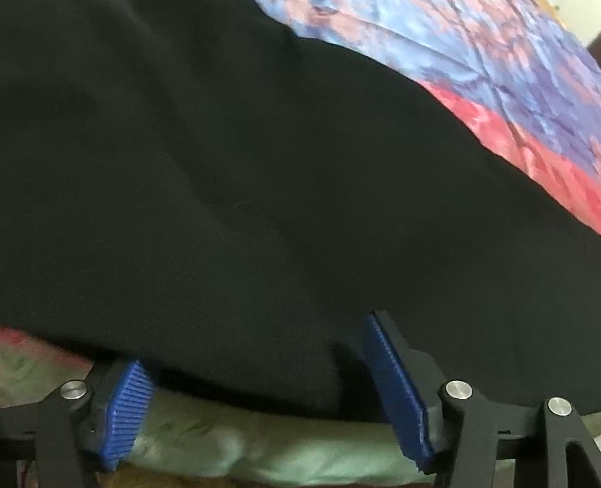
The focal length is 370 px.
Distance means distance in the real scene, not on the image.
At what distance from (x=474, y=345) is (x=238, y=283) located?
0.385 ft

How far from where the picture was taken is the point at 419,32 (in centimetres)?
32.0

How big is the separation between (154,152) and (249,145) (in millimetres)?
45

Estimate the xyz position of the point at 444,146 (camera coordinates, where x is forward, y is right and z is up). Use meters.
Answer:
(0.208, 0.089, 0.058)

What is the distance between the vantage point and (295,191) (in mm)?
161

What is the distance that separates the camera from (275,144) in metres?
0.167

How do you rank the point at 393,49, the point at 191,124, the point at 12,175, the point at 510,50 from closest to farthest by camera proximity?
1. the point at 12,175
2. the point at 191,124
3. the point at 393,49
4. the point at 510,50

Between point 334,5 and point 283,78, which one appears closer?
point 283,78

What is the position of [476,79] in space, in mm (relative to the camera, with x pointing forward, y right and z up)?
(319, 183, 162)

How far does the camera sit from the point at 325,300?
144mm

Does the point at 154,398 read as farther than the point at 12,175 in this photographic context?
Yes

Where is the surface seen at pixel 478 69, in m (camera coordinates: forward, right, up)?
(0.332, 0.196, 0.181)

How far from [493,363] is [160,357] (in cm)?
15.3

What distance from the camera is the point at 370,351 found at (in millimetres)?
109

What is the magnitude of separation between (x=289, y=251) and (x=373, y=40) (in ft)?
0.772

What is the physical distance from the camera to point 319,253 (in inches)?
6.00

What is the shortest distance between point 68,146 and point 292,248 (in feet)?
0.319

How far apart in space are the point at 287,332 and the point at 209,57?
147 mm

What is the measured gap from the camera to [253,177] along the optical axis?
155 mm

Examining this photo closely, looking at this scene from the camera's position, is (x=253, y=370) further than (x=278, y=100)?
No

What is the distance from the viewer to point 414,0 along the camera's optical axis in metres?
0.354

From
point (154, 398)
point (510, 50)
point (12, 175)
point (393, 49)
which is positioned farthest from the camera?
point (510, 50)

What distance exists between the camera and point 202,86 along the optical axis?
16.5 cm
